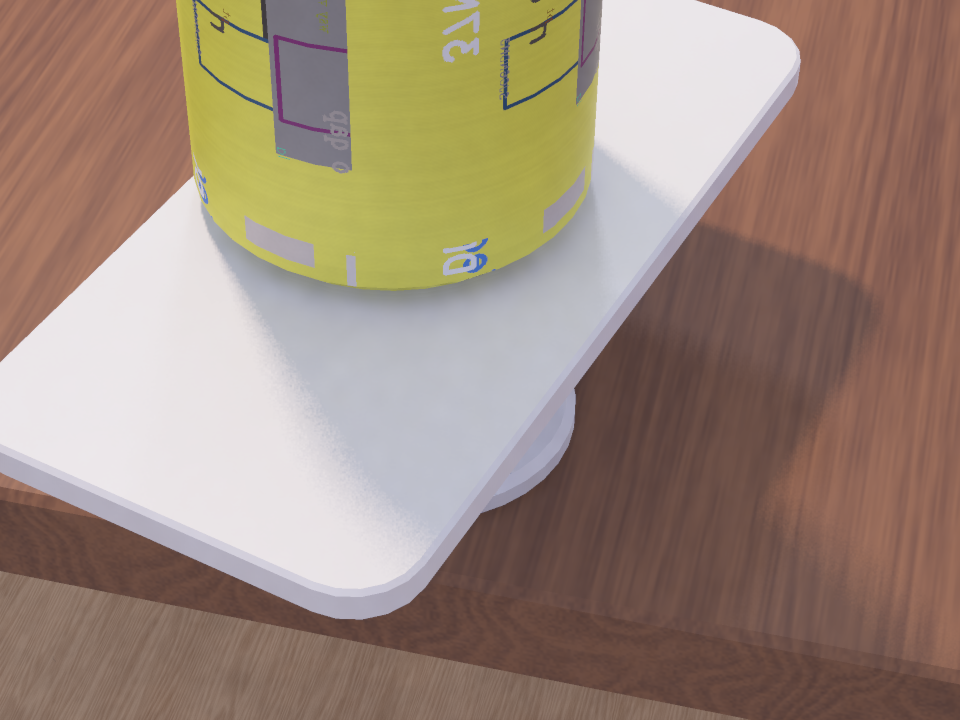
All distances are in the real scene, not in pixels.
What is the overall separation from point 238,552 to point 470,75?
0.310 feet

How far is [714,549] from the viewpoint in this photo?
463 millimetres

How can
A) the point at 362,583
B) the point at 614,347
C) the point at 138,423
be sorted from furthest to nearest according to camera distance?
the point at 614,347, the point at 138,423, the point at 362,583

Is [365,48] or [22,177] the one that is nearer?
[365,48]

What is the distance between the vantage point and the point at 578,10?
402 mm

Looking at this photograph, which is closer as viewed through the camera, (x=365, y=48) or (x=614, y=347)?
(x=365, y=48)

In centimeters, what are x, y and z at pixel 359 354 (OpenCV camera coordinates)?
(-2.3, -0.1, 41.8)

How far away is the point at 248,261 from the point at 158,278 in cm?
1.8

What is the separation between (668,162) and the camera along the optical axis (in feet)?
1.515

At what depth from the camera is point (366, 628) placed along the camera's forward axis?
474 millimetres

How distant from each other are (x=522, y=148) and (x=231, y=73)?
0.184ft

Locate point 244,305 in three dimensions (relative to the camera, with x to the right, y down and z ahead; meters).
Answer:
(-0.046, -0.011, 0.428)

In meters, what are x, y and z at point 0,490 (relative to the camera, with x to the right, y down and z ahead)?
(-0.104, 0.028, 0.474)

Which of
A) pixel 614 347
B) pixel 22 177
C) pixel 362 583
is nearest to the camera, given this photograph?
pixel 362 583

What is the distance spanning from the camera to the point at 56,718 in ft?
4.685

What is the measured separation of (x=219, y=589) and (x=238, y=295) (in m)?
0.079

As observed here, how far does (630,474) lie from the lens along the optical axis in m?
0.479

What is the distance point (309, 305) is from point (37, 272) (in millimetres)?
122

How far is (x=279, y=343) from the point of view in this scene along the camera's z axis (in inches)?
16.53

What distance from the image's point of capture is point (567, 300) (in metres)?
0.430

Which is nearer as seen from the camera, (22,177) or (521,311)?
(521,311)

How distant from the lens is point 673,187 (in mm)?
456

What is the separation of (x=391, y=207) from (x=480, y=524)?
0.089 m
